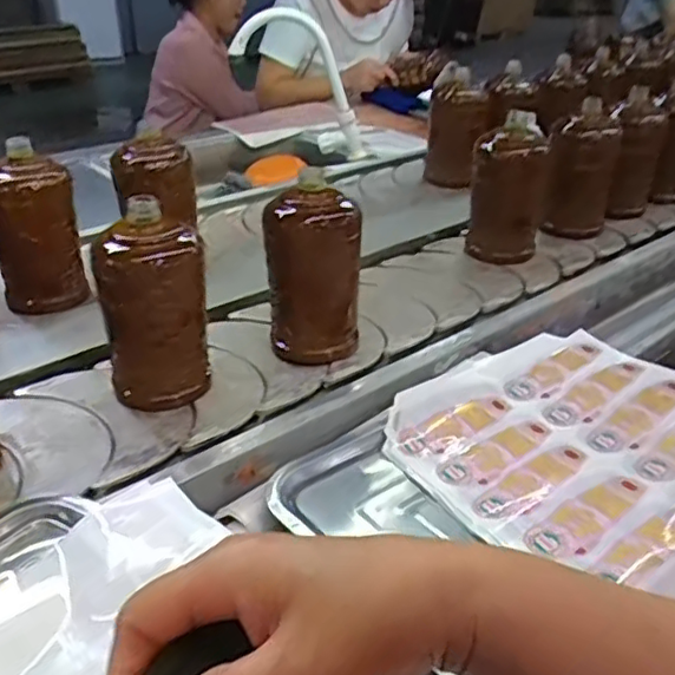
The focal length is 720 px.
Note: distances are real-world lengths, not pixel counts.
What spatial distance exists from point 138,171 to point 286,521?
488mm

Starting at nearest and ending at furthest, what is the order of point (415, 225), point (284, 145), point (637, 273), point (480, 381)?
point (480, 381) < point (637, 273) < point (415, 225) < point (284, 145)

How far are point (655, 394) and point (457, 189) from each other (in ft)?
2.02

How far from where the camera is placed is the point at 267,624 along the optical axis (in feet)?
0.79

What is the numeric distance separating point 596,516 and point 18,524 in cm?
41.7

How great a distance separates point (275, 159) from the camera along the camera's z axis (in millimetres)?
1608

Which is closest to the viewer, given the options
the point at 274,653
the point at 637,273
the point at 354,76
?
the point at 274,653

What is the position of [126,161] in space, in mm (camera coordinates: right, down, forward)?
(-247, -207, 847)

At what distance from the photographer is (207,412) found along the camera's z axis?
64.7 cm

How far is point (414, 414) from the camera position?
2.172 feet

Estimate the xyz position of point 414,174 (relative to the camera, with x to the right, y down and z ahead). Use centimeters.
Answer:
(13.9, -29.5, 130.3)

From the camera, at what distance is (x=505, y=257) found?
99.9 centimetres

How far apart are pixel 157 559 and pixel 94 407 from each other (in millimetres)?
257

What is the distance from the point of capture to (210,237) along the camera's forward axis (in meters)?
1.04

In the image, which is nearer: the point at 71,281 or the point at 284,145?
the point at 71,281

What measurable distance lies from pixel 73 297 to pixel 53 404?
19.7 centimetres

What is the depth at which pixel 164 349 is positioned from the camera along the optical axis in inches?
24.84

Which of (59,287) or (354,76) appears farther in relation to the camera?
(354,76)

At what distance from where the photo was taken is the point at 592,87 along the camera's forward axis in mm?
1524

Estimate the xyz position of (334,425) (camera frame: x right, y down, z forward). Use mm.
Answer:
(-3, 77, 630)

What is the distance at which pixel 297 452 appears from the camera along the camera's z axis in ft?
2.04

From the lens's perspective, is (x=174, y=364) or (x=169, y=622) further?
(x=174, y=364)

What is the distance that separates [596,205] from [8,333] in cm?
85.4
